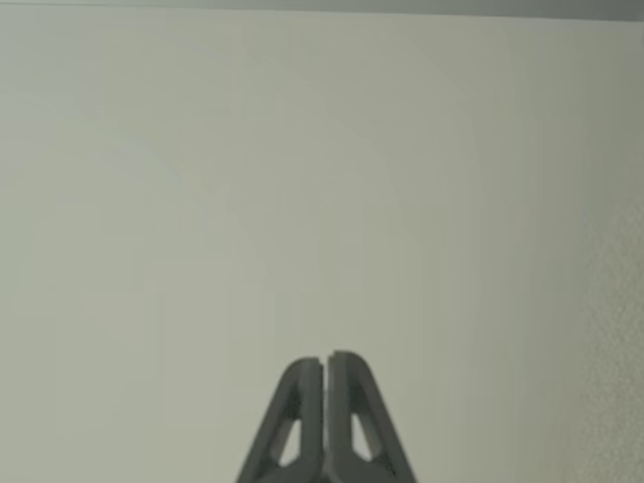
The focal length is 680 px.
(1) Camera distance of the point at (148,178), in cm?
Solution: Roughly 61.2 cm.
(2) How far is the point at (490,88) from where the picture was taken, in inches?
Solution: About 22.9 in from the camera.
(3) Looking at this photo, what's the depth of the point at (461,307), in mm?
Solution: Maybe 693 mm.
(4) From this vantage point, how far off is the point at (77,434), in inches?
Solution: That's 29.5 in.
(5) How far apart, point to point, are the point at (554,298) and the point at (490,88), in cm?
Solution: Around 23.6 cm.
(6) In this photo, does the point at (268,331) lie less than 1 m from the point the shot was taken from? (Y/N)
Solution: Y
